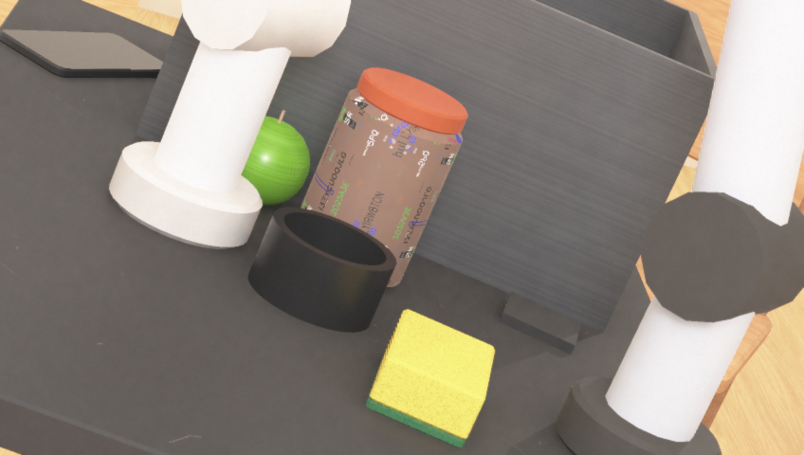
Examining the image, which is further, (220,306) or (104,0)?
(104,0)

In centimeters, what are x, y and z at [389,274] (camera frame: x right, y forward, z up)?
(-0.9, 139.5, -3.2)

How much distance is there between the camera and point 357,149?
57.11 inches

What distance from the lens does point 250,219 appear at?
144.5cm

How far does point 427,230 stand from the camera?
5.270ft

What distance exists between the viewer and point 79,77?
1.681 metres

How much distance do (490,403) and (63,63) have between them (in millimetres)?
513

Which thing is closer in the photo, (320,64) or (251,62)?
(251,62)

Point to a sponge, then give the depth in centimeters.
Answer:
[432,378], 127.0 centimeters

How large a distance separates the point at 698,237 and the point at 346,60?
38.4 centimetres

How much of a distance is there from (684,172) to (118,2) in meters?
2.990

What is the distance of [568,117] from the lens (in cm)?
157.3

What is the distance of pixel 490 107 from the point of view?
157.5 centimetres

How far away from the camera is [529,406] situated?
1400 mm

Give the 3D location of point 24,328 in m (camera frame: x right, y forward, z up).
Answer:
(-0.218, 1.183, -0.058)

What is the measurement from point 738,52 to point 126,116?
55.3 cm

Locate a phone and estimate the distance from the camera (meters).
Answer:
(82, 53), 1.722 meters

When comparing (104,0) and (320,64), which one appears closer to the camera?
(320,64)

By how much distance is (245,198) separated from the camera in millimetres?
1450
